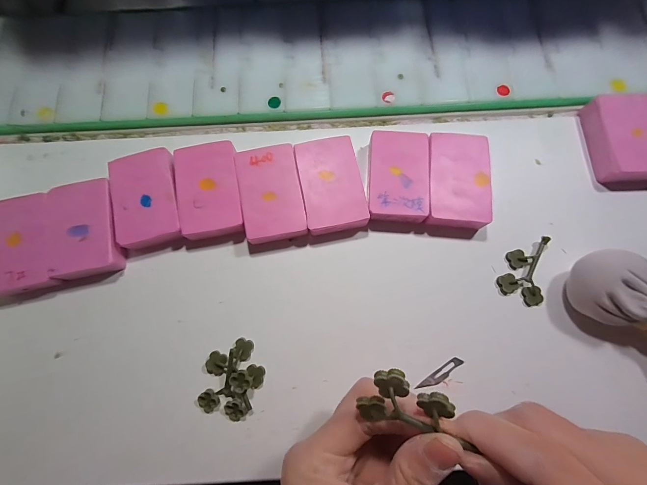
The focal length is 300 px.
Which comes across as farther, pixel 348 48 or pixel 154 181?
pixel 348 48

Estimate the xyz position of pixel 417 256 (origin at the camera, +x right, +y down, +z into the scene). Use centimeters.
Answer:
(8.1, 1.2, 26.1)

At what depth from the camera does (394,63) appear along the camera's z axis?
25.9 cm

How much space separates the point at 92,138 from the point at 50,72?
6.7 centimetres

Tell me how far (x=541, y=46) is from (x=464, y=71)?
0.073m

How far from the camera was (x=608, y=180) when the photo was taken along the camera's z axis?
23.3cm

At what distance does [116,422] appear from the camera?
0.691 ft

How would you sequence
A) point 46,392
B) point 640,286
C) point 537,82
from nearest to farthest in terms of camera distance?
point 640,286 < point 46,392 < point 537,82

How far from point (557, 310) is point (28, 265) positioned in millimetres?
373

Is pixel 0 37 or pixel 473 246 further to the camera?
pixel 0 37

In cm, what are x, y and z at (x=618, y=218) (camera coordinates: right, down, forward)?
(23.4, -1.9, 23.9)

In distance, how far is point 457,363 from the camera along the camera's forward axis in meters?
0.208

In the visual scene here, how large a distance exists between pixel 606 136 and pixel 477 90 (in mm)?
103

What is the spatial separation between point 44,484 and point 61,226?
0.165m

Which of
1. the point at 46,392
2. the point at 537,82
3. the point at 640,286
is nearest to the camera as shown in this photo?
the point at 640,286

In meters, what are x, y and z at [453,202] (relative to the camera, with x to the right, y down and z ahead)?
(0.094, -0.029, 0.218)

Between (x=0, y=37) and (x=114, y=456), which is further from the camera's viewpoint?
(x=0, y=37)

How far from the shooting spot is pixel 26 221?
0.215 meters

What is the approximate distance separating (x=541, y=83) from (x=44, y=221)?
1.335ft

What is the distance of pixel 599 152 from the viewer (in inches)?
9.37

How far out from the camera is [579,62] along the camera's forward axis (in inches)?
10.15

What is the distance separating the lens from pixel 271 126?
10.07 inches

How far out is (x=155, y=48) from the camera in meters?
0.262
